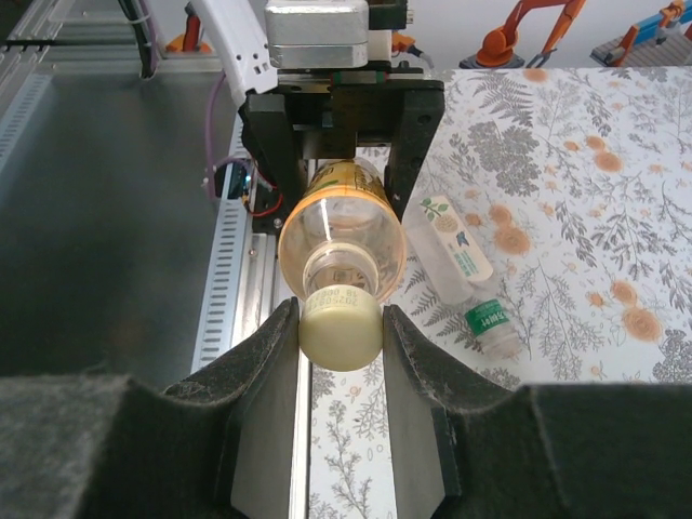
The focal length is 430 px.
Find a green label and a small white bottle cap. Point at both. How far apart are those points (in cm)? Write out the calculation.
Green label: at (489, 314), depth: about 44.9 cm
Small white bottle cap: at (340, 330), depth: about 13.8 cm
Gap in the image plane: about 15.6 cm
Depth gap = 44.9 - 13.8 = 31.1 cm
Straight-line distance = sqrt(gap in the image plane^2 + depth gap^2) = sqrt(15.6^2 + 31.1^2) = 34.8 cm
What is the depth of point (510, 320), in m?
0.492
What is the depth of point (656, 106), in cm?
69.0
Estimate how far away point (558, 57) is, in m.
0.807
